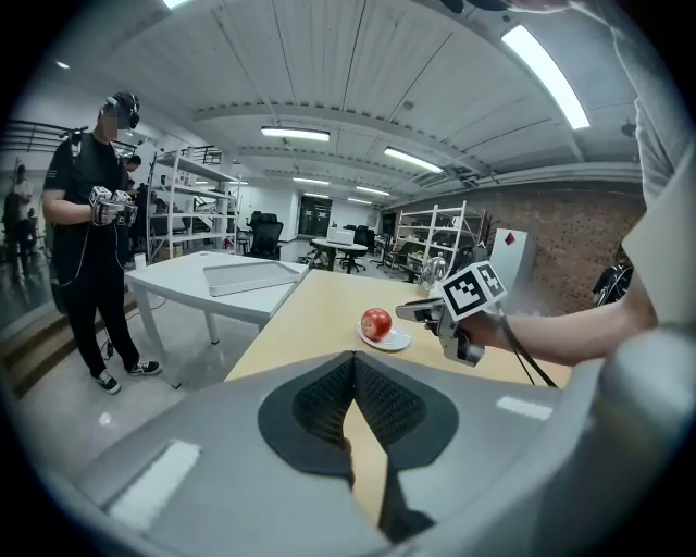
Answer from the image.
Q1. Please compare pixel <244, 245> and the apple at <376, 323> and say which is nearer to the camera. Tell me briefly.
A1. Of pixel <244, 245> and the apple at <376, 323>, the shallower in depth is the apple at <376, 323>.

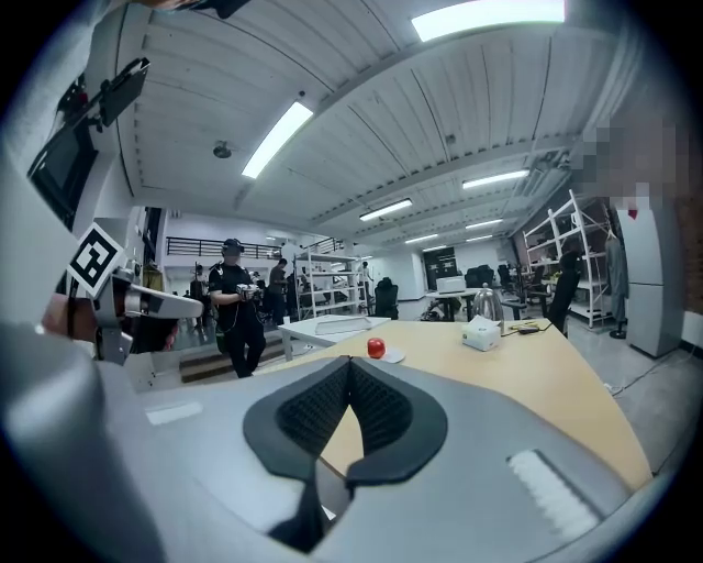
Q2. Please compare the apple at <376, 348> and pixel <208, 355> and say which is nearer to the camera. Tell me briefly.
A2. Of the apple at <376, 348> and pixel <208, 355>, the shallower in depth is the apple at <376, 348>.

